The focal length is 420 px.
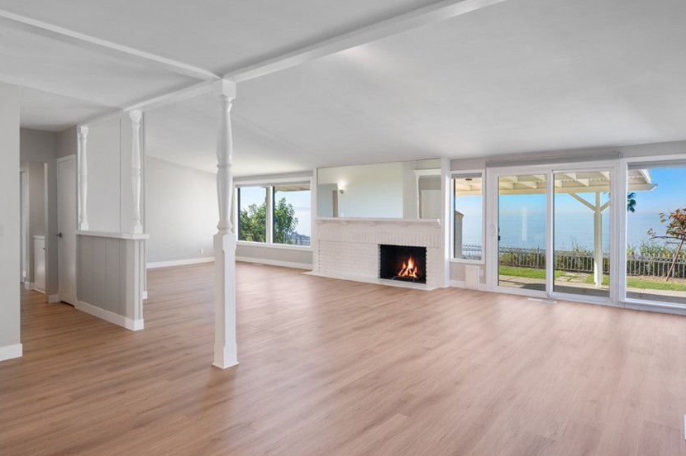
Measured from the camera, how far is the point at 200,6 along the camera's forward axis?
2597mm

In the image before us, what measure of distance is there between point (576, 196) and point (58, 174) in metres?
7.62

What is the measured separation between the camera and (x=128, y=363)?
3.63 meters

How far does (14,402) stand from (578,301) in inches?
254

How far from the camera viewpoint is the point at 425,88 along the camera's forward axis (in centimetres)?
457

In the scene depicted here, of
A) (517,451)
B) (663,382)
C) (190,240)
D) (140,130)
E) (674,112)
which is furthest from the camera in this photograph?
(190,240)

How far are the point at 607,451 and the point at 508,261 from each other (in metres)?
4.63

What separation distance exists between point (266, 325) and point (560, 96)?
4.06m

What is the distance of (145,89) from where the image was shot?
4.31 m

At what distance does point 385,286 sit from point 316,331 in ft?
9.94

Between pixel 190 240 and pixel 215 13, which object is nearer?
pixel 215 13

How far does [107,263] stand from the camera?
504cm

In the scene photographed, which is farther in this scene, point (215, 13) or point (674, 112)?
point (674, 112)

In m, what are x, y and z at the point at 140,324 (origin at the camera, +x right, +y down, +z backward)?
(-2.23, 1.06, -4.67)

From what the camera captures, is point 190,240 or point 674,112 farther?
point 190,240

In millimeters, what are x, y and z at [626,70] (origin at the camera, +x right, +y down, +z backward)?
(2530, -1411, -3703)

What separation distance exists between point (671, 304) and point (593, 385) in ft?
10.8

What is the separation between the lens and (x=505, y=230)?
6.77 meters

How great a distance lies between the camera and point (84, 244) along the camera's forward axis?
5492 millimetres

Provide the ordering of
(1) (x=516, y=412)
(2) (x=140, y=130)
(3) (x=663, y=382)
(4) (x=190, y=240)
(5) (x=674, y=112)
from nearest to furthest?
1. (1) (x=516, y=412)
2. (3) (x=663, y=382)
3. (5) (x=674, y=112)
4. (2) (x=140, y=130)
5. (4) (x=190, y=240)

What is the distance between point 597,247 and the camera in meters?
6.01

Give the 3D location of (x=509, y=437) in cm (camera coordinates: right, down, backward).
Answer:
(96, 121, -248)

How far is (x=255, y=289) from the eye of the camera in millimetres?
7048
